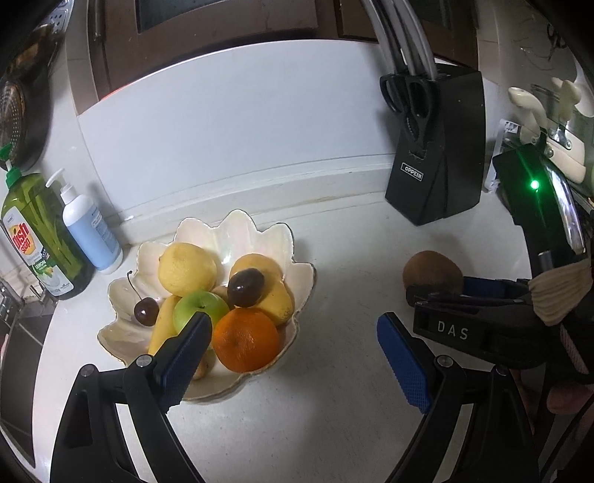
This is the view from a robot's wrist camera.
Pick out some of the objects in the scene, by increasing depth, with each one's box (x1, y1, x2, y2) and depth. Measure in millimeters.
1. orange fruit: [211, 308, 280, 373]; 138 mm
2. yellow pear: [147, 295, 180, 356]; 166 mm
3. green apple: [173, 291, 229, 334]; 172 mm
4. yellow pear: [254, 279, 294, 325]; 173 mm
5. yellow pear: [158, 242, 217, 297]; 193 mm
6. white scalloped bowl: [98, 210, 316, 401]; 236 mm
7. black knife block: [385, 64, 486, 226]; 239 mm

